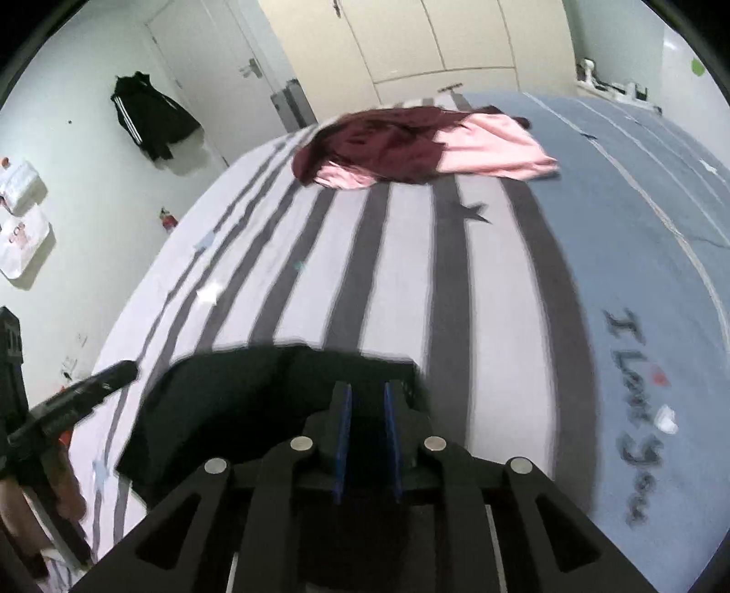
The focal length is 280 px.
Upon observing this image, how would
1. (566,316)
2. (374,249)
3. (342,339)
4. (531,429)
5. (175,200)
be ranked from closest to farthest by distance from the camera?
(531,429)
(566,316)
(342,339)
(374,249)
(175,200)

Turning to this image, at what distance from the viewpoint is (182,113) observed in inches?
60.46

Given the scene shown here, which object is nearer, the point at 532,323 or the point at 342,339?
the point at 532,323

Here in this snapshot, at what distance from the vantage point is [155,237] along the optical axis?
5.456ft

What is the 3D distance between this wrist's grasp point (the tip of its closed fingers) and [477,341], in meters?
0.128

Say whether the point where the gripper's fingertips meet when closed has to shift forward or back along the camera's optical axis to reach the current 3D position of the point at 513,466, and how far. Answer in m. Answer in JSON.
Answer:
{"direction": "back", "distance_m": 0.066}

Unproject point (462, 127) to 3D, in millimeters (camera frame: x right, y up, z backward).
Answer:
(180, 348, -409)

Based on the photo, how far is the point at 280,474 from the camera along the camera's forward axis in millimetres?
63

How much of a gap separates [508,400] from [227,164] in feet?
9.638

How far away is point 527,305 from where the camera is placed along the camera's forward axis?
217 millimetres

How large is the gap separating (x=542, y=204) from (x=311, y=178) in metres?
0.425

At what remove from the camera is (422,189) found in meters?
0.379

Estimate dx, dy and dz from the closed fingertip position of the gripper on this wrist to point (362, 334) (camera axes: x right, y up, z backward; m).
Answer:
(-0.003, 0.020, -0.134)

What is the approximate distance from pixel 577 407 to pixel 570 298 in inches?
3.96

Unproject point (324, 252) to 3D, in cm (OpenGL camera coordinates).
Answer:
(-5.2, 8.3, -36.0)

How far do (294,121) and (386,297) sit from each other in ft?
5.909

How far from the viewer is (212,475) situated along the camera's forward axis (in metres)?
0.060

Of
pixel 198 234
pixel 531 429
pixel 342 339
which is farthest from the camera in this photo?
pixel 198 234

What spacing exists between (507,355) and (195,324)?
1.322ft

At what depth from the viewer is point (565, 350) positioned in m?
0.181

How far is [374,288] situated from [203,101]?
2.696m

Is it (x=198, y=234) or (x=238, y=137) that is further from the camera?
(x=238, y=137)

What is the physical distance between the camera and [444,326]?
0.238 metres

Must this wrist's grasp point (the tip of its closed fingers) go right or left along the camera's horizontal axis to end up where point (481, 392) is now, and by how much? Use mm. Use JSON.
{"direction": "right", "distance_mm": 86}

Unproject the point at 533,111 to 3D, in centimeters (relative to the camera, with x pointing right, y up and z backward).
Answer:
(45.1, 55.1, -49.9)

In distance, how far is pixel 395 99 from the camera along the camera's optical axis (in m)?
1.211

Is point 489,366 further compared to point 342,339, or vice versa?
point 342,339
